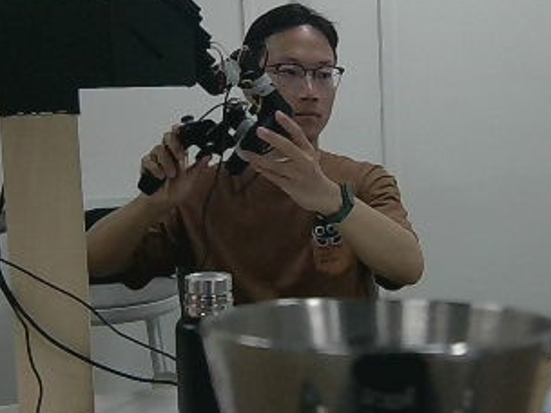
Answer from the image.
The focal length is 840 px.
Input: Roughly how far is the spot at pixel (80, 20) from the spot at pixel (457, 57) in the actual scene in m? Roughly is fine.
Output: Just about 1.7 m.
Input: Which is closer to the camera if you compare the spot at pixel (80, 20) and the spot at pixel (403, 176)?
Output: The spot at pixel (80, 20) is closer to the camera.
Input: depth check: the spot at pixel (319, 234) beyond the spot at pixel (77, 379)? Answer yes or no.
Output: yes
Input: How far back from the lens is the spot at pixel (251, 191) in m? Roughly is fine.
Output: 1.6 m from the camera.
Input: camera to the spot at pixel (200, 220) distance pls
Use m. Roughly is fine.
Output: Approximately 1.6 m.
